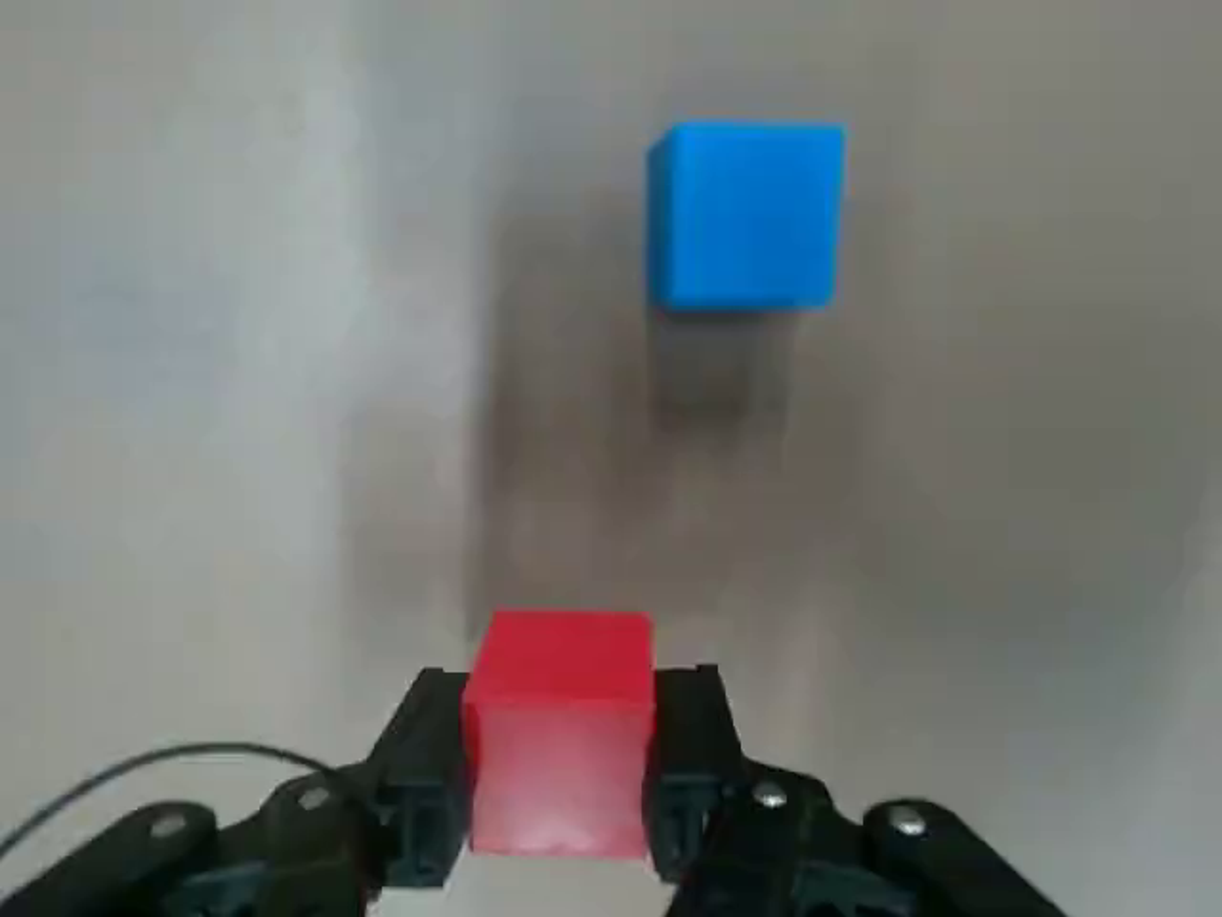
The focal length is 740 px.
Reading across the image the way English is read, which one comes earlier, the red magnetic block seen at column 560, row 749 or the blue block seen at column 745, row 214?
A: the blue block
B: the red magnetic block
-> B
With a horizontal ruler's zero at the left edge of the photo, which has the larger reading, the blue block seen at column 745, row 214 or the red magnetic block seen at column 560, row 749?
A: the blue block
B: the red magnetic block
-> A
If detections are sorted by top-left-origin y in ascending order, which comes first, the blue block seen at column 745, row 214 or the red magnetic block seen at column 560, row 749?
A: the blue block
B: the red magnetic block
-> A
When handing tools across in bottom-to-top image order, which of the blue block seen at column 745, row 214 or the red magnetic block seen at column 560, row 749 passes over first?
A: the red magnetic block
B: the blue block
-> A
